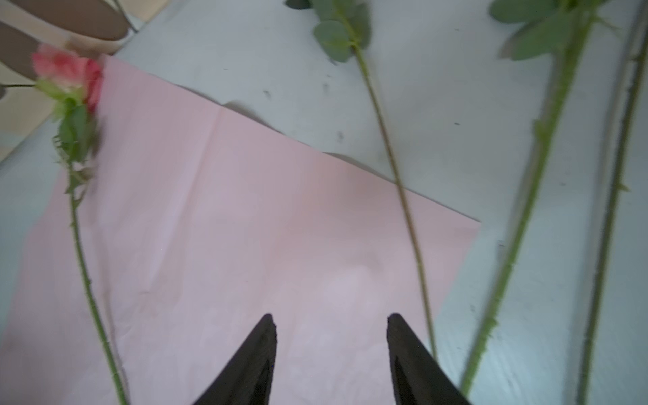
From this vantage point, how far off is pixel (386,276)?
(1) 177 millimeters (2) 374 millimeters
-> (1)
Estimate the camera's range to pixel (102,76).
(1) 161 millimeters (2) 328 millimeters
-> (2)
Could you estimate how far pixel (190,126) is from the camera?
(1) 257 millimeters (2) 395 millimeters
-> (1)
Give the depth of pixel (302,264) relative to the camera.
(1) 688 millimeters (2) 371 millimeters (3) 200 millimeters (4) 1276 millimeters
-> (3)
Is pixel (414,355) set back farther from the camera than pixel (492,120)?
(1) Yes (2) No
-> (2)
